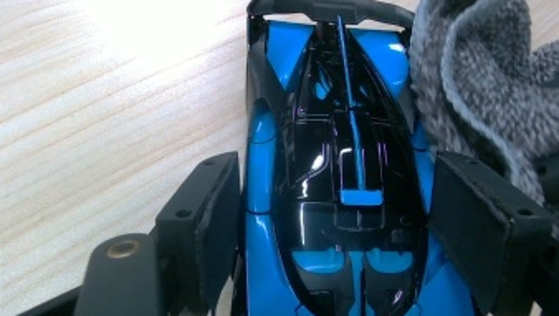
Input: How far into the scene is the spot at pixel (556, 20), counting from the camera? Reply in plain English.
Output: Looks like 194mm.
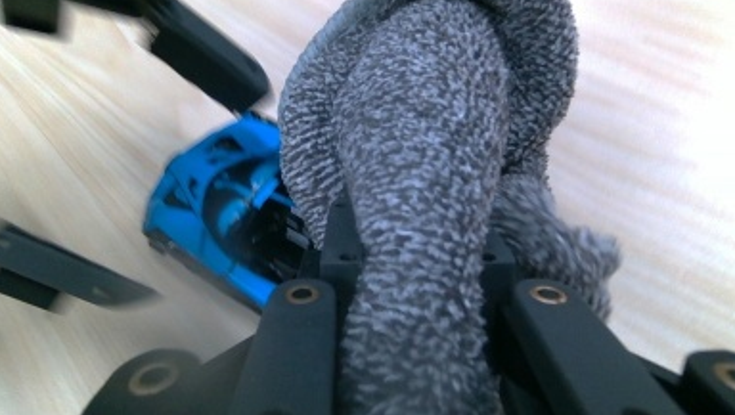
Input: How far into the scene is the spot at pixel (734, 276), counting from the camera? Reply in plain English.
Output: Looks like 142mm.
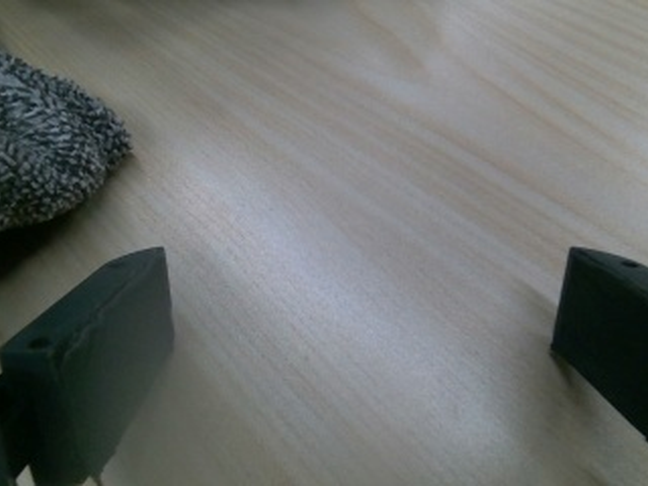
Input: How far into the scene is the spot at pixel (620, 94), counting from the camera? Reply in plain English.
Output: Looks like 135mm.
